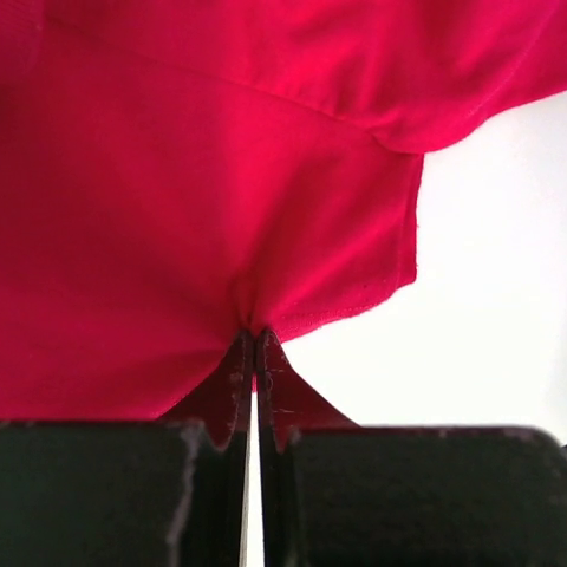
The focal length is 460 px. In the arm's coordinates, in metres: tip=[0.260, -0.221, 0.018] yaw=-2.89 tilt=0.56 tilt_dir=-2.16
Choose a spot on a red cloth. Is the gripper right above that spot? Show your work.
Red cloth: at (126, 182)
Where the gripper would land: (244, 328)
Offset right in the picture ≈ -0.031 m
Offset up in the picture ≈ 0.056 m
Picture right, in the arm's axes = (cos(yaw), sin(yaw)) = (cos(-2.89), sin(-2.89)) = (-0.969, -0.249)
Picture up, in the arm's axes = (-sin(yaw), cos(yaw)) = (0.249, -0.969)
Move = offset right * picture right + offset up * picture up = -0.031 * (-0.969, -0.249) + 0.056 * (0.249, -0.969) = (0.044, -0.047) m
Goal = tip + move = (0.260, -0.221) + (0.044, -0.047) = (0.304, -0.268) m
Distance to move = sqrt(0.044^2 + (-0.047)^2) = 0.064 m
Lined up (within 0.02 m)? 0.064 >= 0.02, so no
